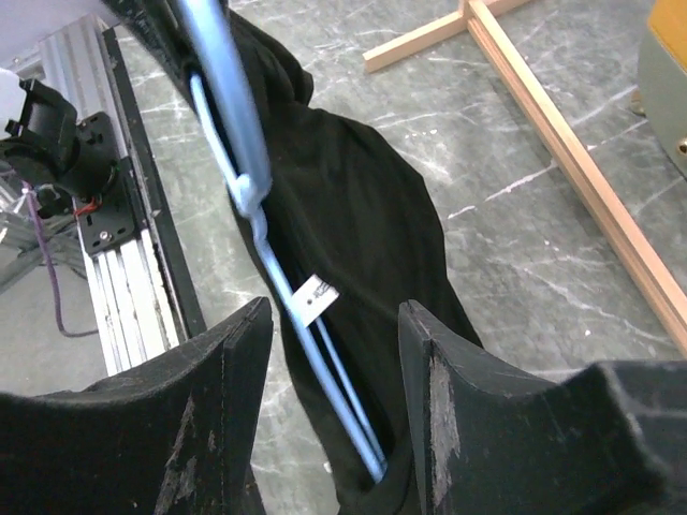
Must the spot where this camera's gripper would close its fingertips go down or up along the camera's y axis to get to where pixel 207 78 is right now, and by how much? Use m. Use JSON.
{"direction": "up", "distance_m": 0.083}

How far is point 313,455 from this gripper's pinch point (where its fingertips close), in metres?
0.312

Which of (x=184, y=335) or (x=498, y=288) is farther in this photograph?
(x=184, y=335)

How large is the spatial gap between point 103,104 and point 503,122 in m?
0.536

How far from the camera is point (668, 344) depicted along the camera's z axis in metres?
0.377

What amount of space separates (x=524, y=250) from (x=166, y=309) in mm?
394

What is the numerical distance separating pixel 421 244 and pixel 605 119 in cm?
24.4

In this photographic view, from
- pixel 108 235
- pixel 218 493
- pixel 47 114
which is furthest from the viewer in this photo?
pixel 108 235

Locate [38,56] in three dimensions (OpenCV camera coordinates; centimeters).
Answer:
(-47.9, -30.3, 63.8)

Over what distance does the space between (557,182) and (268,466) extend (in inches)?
16.12

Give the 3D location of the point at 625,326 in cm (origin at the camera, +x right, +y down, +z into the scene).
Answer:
(25.4, 6.7, 38.8)

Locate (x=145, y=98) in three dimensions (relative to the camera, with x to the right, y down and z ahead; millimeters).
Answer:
(-285, -216, 579)

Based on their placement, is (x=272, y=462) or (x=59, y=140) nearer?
(x=272, y=462)

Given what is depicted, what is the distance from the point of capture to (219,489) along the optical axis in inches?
3.57

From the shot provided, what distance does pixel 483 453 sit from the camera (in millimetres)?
62

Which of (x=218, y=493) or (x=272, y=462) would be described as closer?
(x=218, y=493)

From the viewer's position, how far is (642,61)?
1.280 ft

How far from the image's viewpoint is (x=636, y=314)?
15.30 inches

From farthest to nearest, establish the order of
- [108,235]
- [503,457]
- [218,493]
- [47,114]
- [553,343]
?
[108,235]
[47,114]
[553,343]
[218,493]
[503,457]

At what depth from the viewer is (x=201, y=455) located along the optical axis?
8.0 cm

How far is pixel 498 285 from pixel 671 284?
14.1cm

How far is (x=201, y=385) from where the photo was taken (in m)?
0.081

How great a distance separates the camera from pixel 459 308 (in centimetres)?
40.8

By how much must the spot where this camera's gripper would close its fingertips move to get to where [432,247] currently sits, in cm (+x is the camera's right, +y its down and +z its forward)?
(8.5, -2.4, 28.0)

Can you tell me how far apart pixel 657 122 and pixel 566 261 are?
158 millimetres

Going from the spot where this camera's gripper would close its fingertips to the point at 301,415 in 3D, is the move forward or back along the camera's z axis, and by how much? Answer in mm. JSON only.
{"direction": "forward", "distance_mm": 268}

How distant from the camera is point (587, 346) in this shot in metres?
0.389
